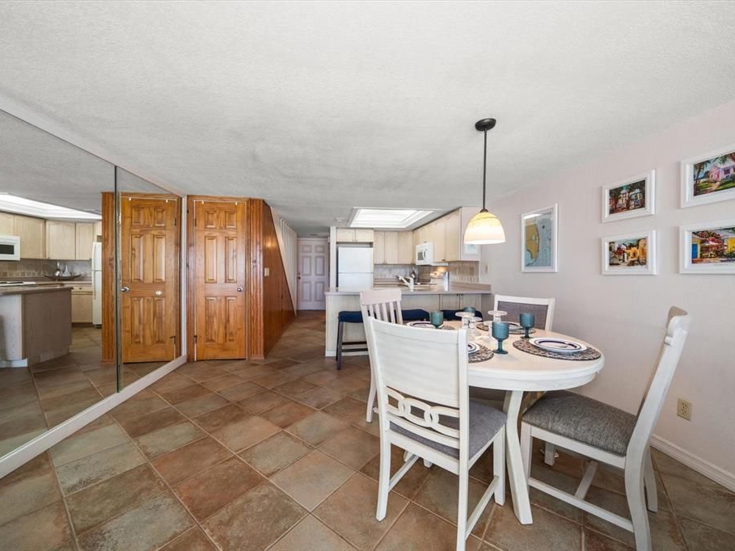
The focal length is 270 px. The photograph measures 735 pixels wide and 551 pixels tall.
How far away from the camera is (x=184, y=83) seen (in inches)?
57.2

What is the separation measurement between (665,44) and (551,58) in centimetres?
45

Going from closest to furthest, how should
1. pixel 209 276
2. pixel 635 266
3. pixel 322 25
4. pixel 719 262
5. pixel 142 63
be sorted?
1. pixel 322 25
2. pixel 142 63
3. pixel 719 262
4. pixel 635 266
5. pixel 209 276

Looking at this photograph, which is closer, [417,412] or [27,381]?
[417,412]

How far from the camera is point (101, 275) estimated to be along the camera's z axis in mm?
2624

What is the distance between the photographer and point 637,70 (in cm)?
131

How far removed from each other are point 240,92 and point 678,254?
293 centimetres

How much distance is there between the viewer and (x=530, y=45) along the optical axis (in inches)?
45.9

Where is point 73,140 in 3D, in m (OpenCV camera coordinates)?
(-2.20, -1.00, 2.05)

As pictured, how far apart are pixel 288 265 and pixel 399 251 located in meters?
2.53

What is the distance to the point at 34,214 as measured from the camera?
7.35 feet

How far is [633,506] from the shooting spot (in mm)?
1083

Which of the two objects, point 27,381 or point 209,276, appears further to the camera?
point 209,276

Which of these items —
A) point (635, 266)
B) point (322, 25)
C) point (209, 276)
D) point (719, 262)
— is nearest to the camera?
point (322, 25)

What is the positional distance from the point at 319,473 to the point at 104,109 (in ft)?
8.40

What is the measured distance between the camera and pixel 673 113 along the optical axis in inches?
65.4

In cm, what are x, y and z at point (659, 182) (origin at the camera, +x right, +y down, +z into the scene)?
(206, -66, 187)

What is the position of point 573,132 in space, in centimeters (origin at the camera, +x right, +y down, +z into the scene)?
(148, -103, 191)

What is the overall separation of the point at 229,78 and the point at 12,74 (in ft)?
3.57

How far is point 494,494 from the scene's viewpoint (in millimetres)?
1387

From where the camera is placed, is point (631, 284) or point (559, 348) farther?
point (631, 284)

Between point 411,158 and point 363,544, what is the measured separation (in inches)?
101

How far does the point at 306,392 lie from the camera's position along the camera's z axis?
8.60ft
